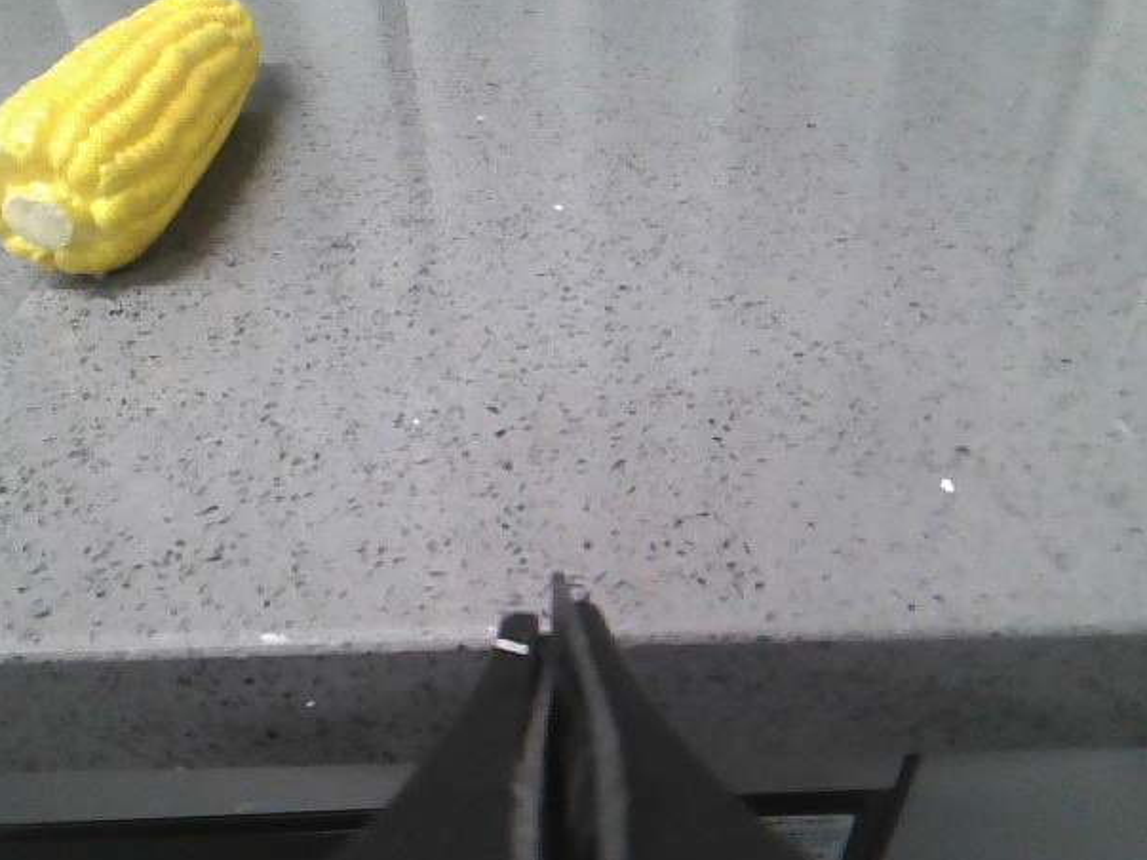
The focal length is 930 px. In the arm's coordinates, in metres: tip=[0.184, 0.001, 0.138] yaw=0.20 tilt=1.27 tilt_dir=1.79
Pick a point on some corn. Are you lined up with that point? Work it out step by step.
Corn: at (84, 162)
Where the gripper would land if it went straight down: (580, 828)
Offset right in the image ≈ -0.118 m
Offset up in the image ≈ 0.160 m
Image right, in the arm's axes = (cos(yaw), sin(yaw)) = (cos(0.20), sin(0.20)) = (0.980, 0.199)
Image up, in the arm's axes = (-sin(yaw), cos(yaw)) = (-0.199, 0.980)
Move = offset right × image right + offset up × image up = -0.118 × (0.980, 0.199) + 0.160 × (-0.199, 0.980) = (-0.147, 0.133) m
Target = tip + move = (0.184, 0.001) + (-0.147, 0.133) = (0.037, 0.134) m
Distance to move = √((-0.147)² + 0.133²) = 0.198 m
Lined up (within 0.02 m)? 0.198 ≥ 0.02, so no
